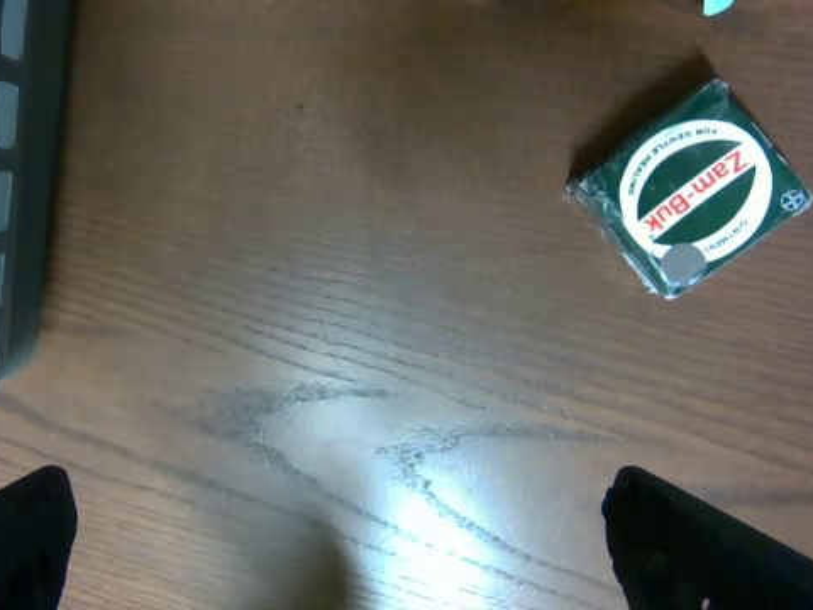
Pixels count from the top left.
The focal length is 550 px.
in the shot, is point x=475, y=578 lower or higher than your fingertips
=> Point x=475, y=578 is lower in the shot.
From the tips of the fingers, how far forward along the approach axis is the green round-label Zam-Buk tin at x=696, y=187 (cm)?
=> Roughly 14.3 centimetres.
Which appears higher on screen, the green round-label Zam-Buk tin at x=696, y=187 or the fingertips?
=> The green round-label Zam-Buk tin at x=696, y=187 is higher in the picture.
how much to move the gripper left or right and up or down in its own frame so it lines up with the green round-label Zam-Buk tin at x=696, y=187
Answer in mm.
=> The gripper should go 143 millimetres right and 20 millimetres up.
